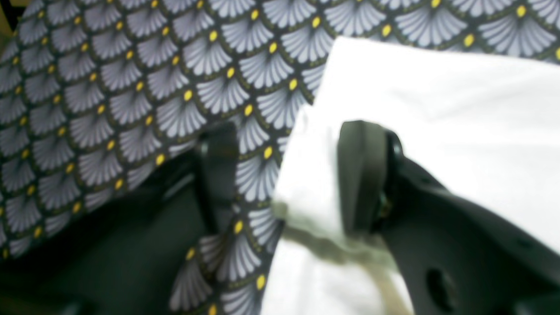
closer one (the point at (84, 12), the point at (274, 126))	point at (274, 126)
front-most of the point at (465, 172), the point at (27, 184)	point at (465, 172)
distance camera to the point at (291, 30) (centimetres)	16
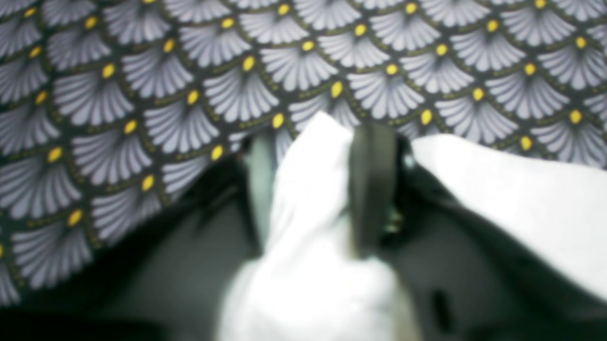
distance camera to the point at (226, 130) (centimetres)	13
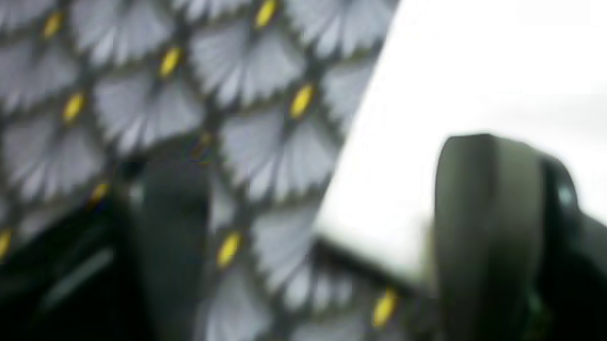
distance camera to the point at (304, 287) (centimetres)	13
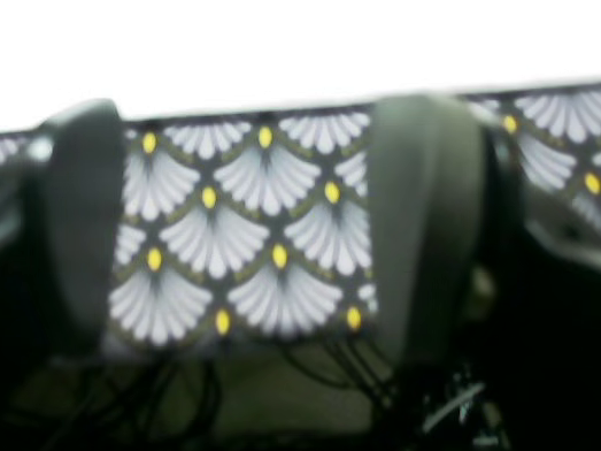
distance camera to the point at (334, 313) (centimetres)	19
